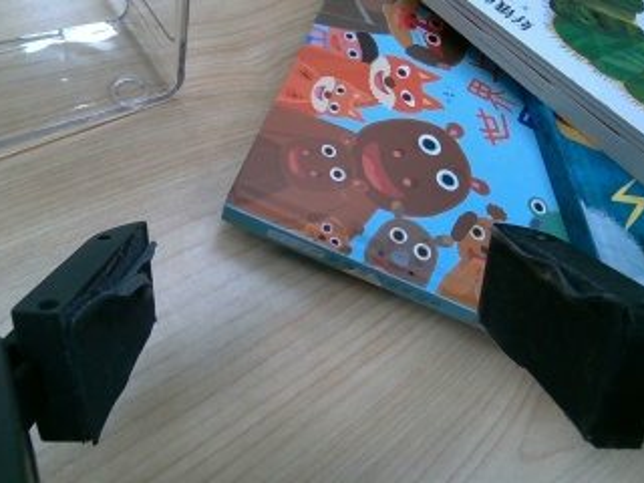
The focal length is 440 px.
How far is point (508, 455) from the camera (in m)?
0.144
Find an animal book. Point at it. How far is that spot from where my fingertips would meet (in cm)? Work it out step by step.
Where the fingertips would meet: at (312, 248), depth: about 11.2 cm
Animal book: at (393, 164), depth: about 15.9 cm
Ahead = object depth - fingertip depth = 15.9 - 11.2 = 4.7 cm
Right of the fingertips: about 3.4 cm
Down from the fingertips: about -3.0 cm
Total distance = sqrt(ahead^2 + right^2 + down^2) = sqrt(4.7^2 + 3.4^2 + (-3.0)^2) = 6.5 cm
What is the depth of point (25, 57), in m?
0.170
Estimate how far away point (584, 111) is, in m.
0.169
